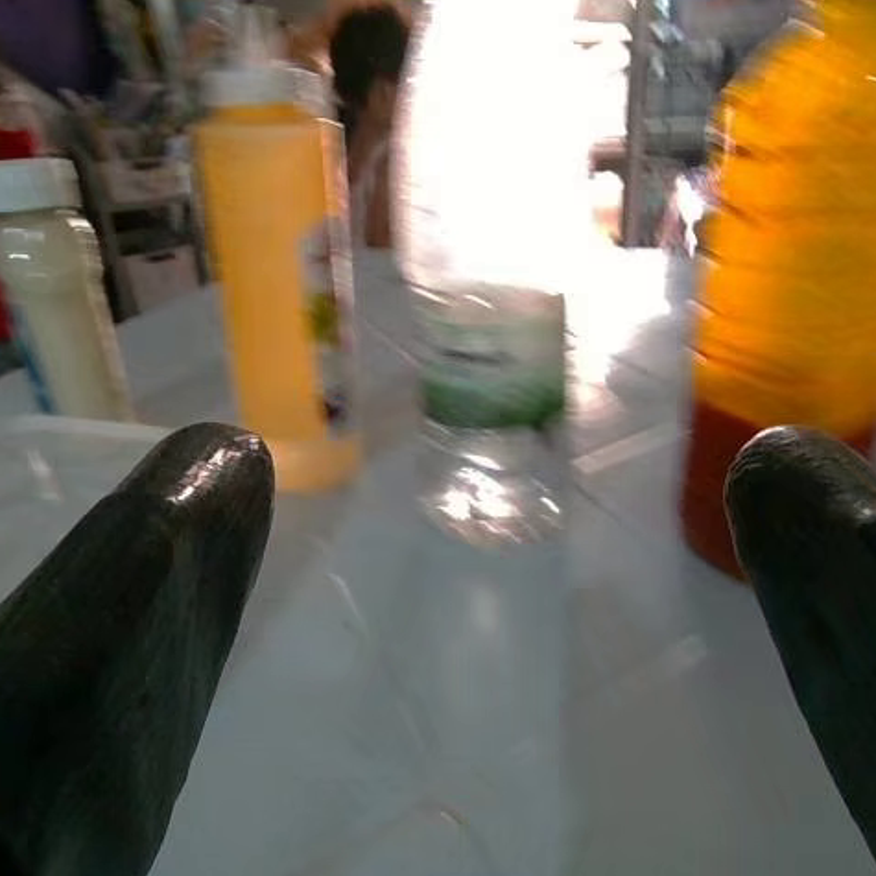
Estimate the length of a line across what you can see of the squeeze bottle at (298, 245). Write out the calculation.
Physical size ≈ 4.9 cm
Edge pixels: (213, 256), (347, 239)
Size in pixels = √((347 − 213)² + (256 − 239)²) = 135 px
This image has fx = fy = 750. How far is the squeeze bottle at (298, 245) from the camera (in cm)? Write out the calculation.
Depth = focal length × physical size ÷ size in pixels = 750 × 4.9 ÷ 135 = 27.2 cm
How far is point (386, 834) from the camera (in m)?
0.171
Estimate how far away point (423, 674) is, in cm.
21.8
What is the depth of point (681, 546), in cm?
27.2
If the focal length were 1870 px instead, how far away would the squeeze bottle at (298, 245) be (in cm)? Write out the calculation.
Depth = focal length × physical size ÷ size in pixels = 1870 × 4.9 ÷ 135 = 67.9 cm
